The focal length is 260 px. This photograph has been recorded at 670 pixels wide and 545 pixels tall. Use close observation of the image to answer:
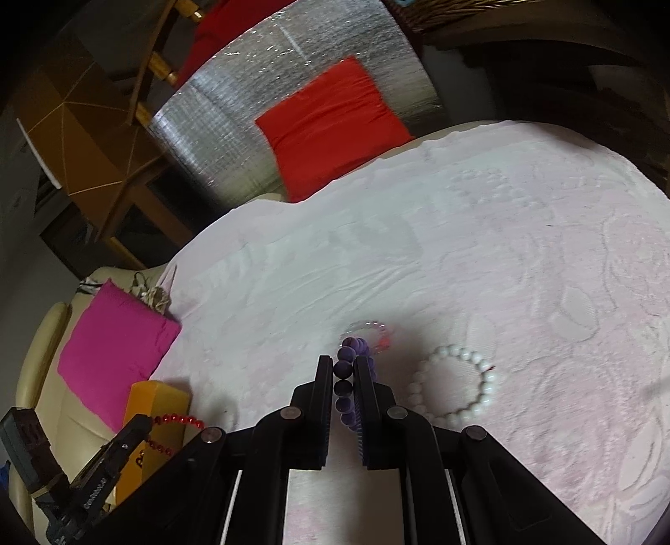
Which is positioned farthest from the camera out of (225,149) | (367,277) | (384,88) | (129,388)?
(225,149)

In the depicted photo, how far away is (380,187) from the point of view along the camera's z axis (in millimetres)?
419

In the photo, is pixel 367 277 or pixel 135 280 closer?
pixel 367 277

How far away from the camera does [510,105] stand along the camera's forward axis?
1.904 ft

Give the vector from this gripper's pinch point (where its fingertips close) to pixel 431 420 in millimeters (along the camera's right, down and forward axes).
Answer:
(67, 56, 35)

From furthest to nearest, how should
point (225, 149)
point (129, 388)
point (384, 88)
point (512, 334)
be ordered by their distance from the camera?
point (225, 149), point (384, 88), point (129, 388), point (512, 334)

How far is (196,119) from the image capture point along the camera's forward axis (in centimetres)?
70.3

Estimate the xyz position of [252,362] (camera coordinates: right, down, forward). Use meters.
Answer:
(-0.111, 0.088, 0.315)

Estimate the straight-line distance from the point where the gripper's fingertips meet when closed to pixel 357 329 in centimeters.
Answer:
12.4

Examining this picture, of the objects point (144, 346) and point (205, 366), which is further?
point (144, 346)

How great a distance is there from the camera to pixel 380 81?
634 mm

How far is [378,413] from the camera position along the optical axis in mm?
79

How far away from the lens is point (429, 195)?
32.9cm

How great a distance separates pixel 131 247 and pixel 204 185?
17.83 inches

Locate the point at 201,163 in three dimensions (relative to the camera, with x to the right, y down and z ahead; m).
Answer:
(-0.563, -0.543, 0.853)

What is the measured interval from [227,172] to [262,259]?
2.207 feet

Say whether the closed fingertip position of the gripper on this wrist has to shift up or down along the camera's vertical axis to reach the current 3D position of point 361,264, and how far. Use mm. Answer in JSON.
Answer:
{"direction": "up", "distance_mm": 74}

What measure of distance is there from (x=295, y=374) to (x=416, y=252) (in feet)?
0.613

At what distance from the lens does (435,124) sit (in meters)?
0.738

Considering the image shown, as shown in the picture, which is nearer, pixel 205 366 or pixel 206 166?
pixel 205 366

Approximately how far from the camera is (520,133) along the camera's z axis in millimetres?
307

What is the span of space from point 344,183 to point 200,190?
781mm

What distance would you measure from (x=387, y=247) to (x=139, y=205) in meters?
0.988

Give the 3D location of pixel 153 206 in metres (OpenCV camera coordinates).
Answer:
(-0.717, -0.342, 0.764)

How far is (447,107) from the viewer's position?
26.80 inches

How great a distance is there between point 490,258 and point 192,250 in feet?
2.483

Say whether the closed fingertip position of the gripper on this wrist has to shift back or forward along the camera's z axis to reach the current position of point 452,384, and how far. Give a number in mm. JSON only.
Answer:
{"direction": "forward", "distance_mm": 44}
